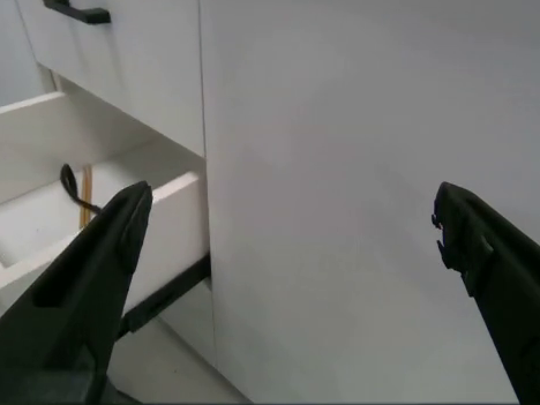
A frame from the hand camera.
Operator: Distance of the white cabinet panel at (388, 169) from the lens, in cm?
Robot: 24.9 cm
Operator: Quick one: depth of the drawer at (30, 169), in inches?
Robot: 22.8 in
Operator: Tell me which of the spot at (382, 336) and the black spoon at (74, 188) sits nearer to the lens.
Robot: The spot at (382, 336)
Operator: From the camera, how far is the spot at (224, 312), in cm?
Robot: 54.3 cm
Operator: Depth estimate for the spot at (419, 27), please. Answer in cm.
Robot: 19.4 cm
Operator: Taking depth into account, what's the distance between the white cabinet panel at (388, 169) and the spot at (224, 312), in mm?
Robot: 374 mm
